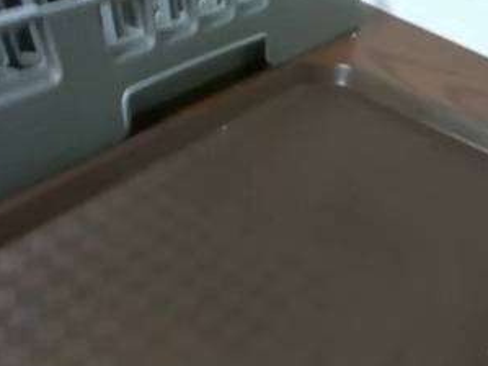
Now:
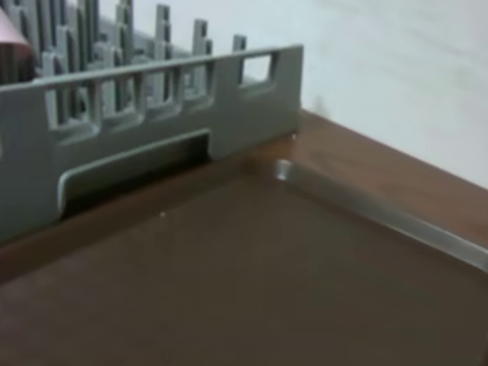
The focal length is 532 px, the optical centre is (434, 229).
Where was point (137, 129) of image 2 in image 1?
[192, 39]
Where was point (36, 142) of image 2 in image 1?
[94, 61]
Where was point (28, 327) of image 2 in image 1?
[107, 248]
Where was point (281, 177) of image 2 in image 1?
[341, 83]
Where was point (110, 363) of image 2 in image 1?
[182, 284]
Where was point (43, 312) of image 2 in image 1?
[119, 233]
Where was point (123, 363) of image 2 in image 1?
[194, 284]
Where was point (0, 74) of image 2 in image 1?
out of view
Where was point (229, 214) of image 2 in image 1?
[289, 126]
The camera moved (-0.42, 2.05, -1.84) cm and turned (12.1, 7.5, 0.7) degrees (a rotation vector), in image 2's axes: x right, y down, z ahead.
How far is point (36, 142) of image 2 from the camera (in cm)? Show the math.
Same point in image 1: (94, 61)
Lens distortion: too large to triangulate
Depth ≈ 33.9 cm
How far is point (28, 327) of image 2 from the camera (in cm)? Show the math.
Same point in image 1: (107, 248)
Lens distortion: too large to triangulate
Depth ≈ 29.0 cm
